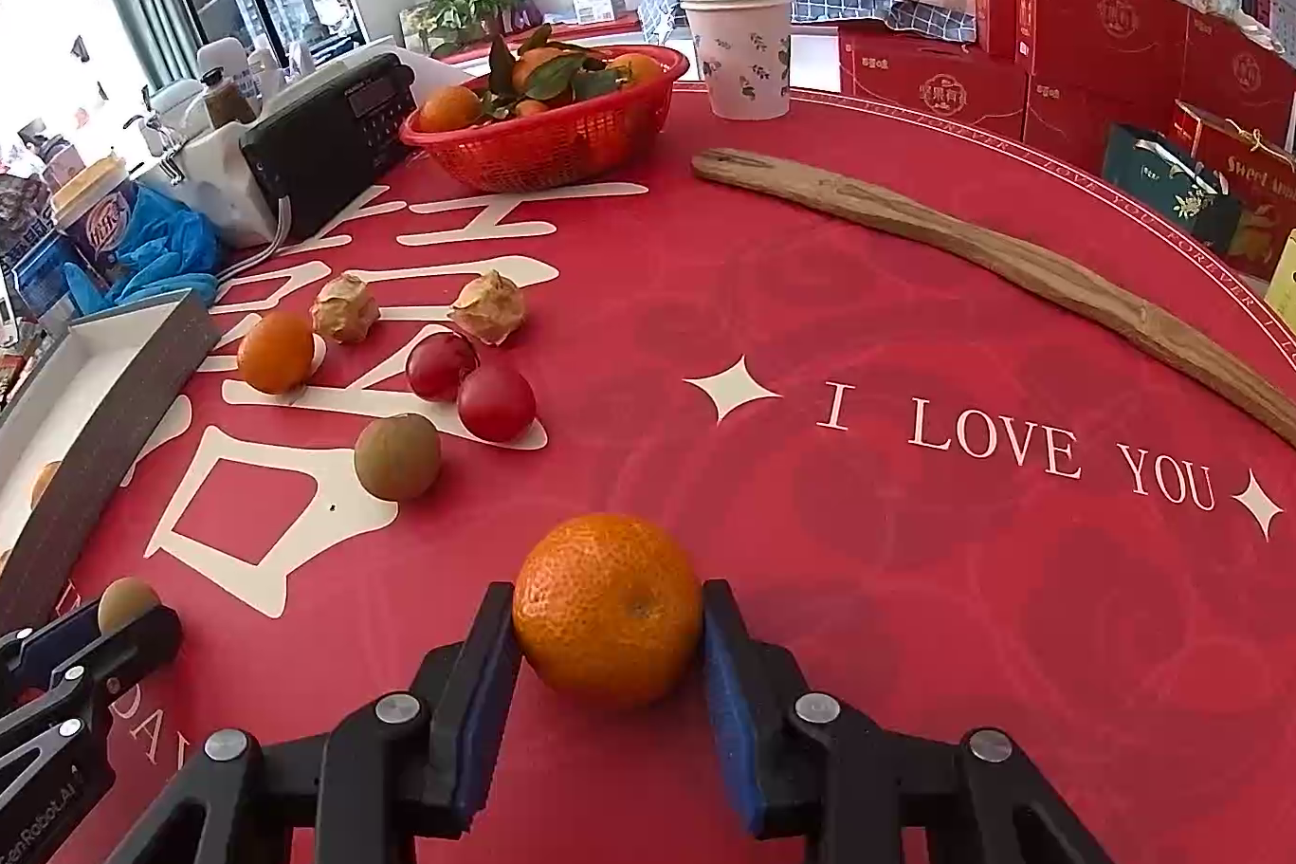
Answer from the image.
Question: which is nearer, the long wooden stick seen at (1031, 274) or the paper cup seen at (741, 51)
Answer: The long wooden stick.

Question: Tell me the width of the mandarin seen at (609, 611) in the real world.
Answer: 3.6 centimetres.

Question: Based on this photo, what's the distance between the long wooden stick seen at (1031, 274) and the paper cup seen at (741, 51)?
Answer: 21.8 centimetres.

